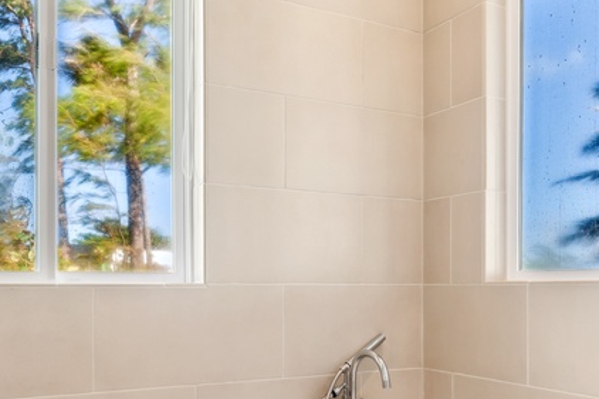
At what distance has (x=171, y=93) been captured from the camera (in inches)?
82.2

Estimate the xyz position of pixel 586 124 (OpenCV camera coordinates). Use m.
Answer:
(0.89, -0.22, 2.07)

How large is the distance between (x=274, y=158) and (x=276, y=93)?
0.73ft

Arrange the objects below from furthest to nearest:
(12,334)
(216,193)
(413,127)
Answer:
(413,127) → (216,193) → (12,334)

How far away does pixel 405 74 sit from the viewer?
247 centimetres

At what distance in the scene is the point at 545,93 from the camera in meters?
2.21

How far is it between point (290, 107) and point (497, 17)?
0.79 metres

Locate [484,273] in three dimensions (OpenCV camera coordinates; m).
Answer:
(0.63, 0.26, 2.17)

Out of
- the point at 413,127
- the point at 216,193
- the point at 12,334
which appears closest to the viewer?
the point at 12,334

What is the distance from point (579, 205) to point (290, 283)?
95cm

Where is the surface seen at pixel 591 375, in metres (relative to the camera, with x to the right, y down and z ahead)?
(0.84, 0.52, 1.81)

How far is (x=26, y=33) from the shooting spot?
1855mm

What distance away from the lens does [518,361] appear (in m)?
2.02

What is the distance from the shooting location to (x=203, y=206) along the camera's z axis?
198 cm

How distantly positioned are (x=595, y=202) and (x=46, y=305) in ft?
5.54

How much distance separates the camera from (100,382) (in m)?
1.73

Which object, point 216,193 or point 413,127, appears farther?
point 413,127

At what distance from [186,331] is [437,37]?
1.46m

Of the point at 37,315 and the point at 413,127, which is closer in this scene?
the point at 37,315

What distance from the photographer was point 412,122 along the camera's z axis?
246 centimetres

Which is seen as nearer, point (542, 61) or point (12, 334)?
point (12, 334)

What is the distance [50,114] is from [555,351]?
1.69m

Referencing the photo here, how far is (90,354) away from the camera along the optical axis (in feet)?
5.65
